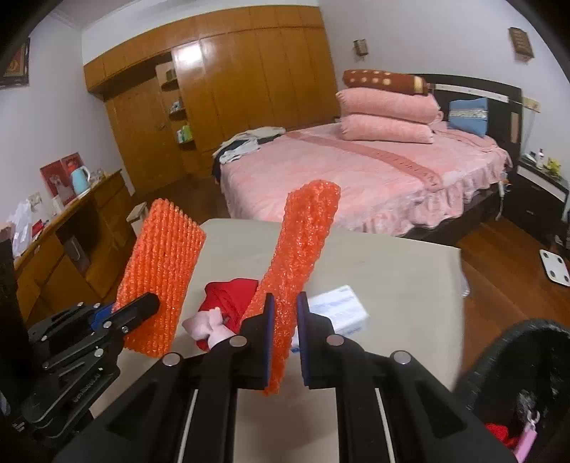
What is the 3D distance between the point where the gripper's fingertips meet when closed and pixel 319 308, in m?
0.130

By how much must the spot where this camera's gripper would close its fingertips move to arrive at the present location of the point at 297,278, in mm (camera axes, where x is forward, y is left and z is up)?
(-6, -6, 16)

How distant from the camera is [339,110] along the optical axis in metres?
3.035

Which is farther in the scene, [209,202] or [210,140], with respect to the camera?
[210,140]

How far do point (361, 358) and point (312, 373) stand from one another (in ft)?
0.059

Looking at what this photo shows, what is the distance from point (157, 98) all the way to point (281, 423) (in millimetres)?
3837

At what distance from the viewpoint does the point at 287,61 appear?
236.8 centimetres

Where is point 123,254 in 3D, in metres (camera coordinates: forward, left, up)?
(1.478, 1.375, -0.099)

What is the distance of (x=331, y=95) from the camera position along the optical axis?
9.414 ft

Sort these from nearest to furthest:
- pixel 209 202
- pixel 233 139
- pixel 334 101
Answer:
1. pixel 233 139
2. pixel 209 202
3. pixel 334 101

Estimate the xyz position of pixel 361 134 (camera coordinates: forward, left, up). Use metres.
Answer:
(1.147, -0.456, 0.654)

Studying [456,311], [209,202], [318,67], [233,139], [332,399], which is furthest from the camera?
[318,67]

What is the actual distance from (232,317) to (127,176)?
12.490 feet

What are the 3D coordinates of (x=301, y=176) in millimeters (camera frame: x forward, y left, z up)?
(814, -63, 255)

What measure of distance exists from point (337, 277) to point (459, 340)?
20.7 cm

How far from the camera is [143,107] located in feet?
7.796

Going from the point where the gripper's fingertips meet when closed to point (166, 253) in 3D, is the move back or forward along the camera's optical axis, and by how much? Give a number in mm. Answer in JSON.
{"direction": "forward", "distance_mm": 31}

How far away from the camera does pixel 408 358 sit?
63mm

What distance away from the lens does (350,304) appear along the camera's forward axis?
242mm

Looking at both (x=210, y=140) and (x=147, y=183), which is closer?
(x=210, y=140)

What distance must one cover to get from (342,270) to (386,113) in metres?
1.166

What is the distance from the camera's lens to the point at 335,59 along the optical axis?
2451mm

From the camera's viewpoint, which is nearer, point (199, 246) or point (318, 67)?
point (199, 246)

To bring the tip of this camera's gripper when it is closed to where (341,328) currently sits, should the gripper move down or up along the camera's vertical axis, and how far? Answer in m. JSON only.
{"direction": "down", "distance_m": 0.058}

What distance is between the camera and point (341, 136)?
1.372 metres

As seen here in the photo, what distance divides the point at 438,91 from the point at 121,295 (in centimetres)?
250.8

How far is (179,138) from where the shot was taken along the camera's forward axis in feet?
8.467
